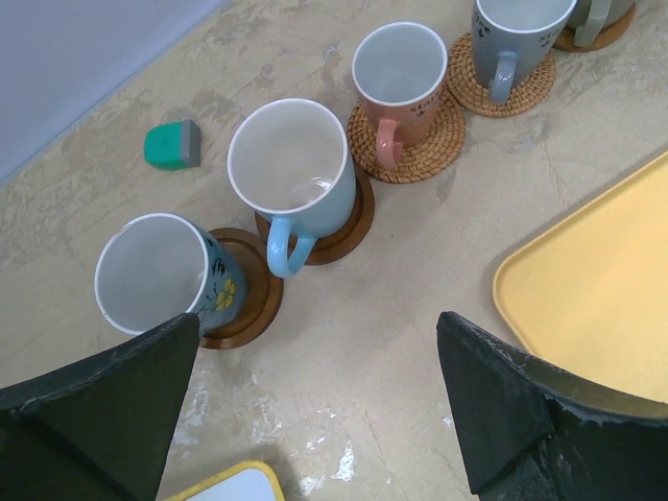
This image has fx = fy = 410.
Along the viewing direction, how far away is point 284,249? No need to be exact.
26cm.

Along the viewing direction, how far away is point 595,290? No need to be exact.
31cm.

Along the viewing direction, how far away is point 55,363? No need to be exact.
38cm.

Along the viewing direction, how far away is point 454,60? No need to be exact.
38cm.

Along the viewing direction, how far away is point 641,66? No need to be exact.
35cm.

